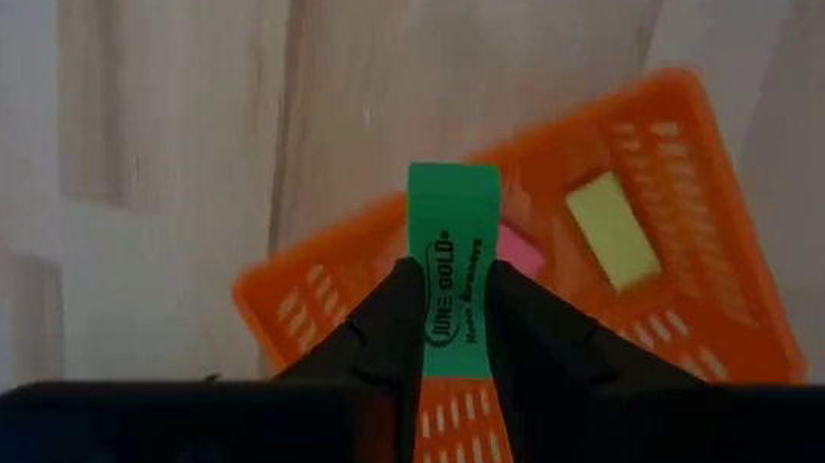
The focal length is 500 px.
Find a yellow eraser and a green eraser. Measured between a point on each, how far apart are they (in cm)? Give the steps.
Yellow eraser: at (610, 229), depth ≈ 19.7 cm
Green eraser: at (454, 273), depth ≈ 10.4 cm
Difference across the image ≈ 7.0 cm
Depth difference = 19.7 - 10.4 = 9.3 cm
Distance = √(difference across the image² + depth difference²) = √(7.0² + 9.3²) = 11.6 cm
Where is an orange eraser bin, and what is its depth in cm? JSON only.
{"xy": [684, 177], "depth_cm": 16.0}
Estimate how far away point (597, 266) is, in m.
0.209
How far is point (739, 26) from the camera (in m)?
0.187
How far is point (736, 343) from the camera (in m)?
0.170
